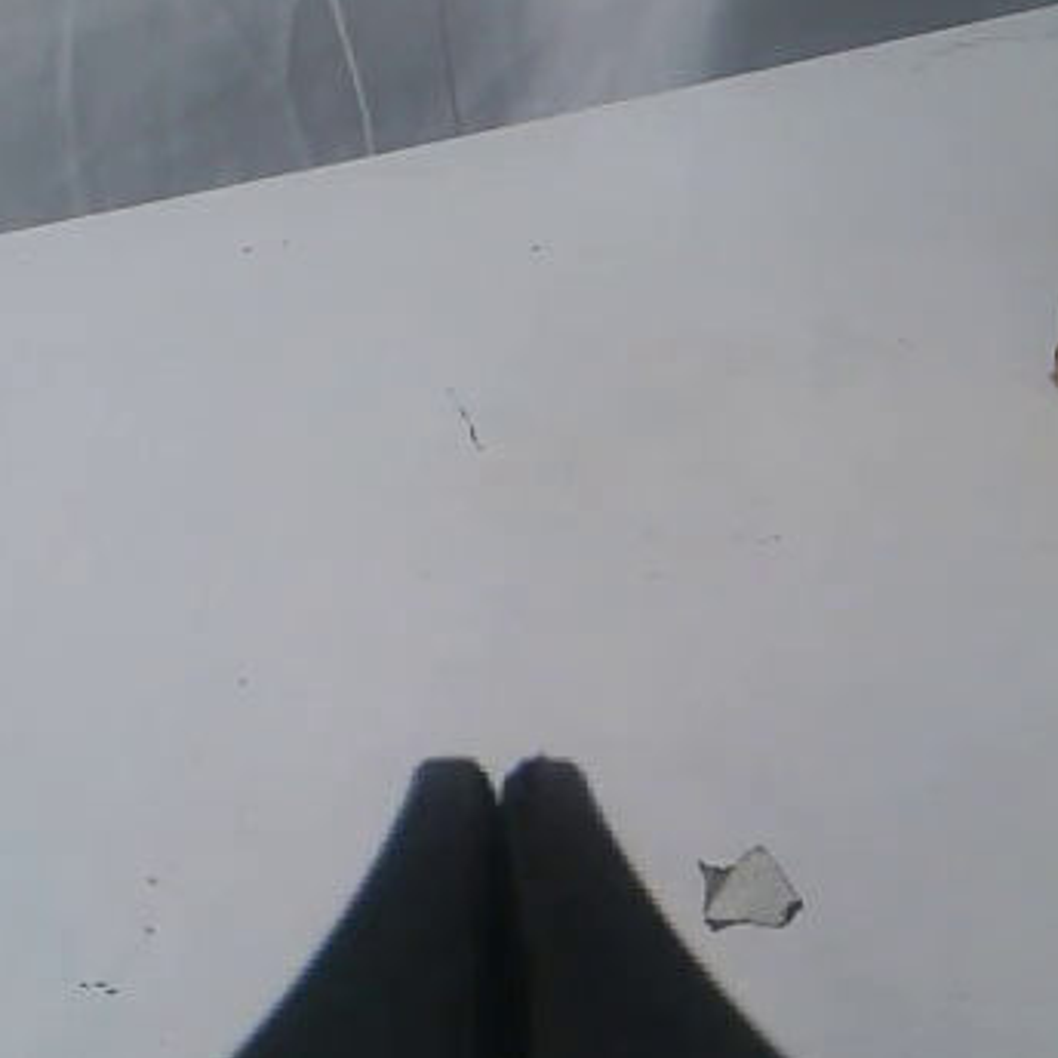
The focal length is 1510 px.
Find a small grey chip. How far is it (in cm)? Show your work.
Pixel: (755, 890)
Edge pixels: (706, 890), (795, 885)
Apparent size = sqrt((795 - 706)^2 + (890 - 885)^2) = 89 px
Real size: about 1.9 cm
Distance from the camera = focal length * real size / apparent size = 1510 * 1.9 / 89 = 32.2 cm
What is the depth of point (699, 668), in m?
0.386
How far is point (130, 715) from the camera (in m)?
0.405
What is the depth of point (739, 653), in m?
0.388
